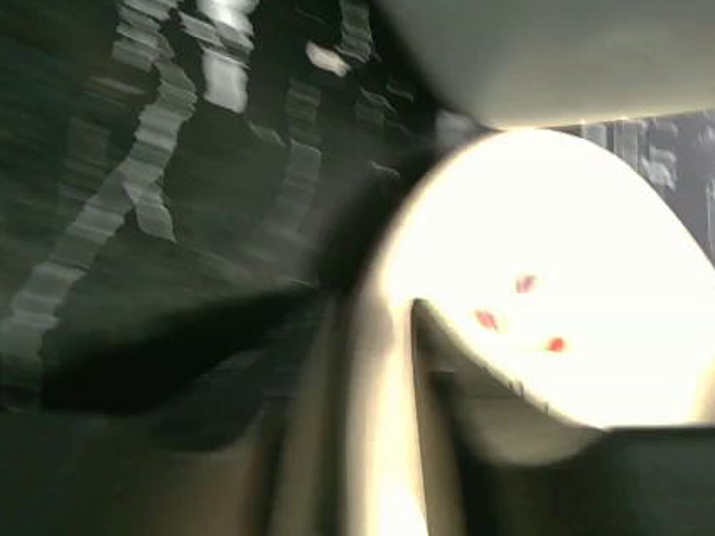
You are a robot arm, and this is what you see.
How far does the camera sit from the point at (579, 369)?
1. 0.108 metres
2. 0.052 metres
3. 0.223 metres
3
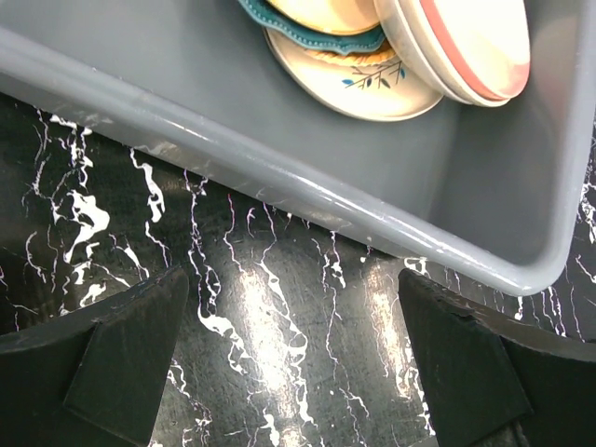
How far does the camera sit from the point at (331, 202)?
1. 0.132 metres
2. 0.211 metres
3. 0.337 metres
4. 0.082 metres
2
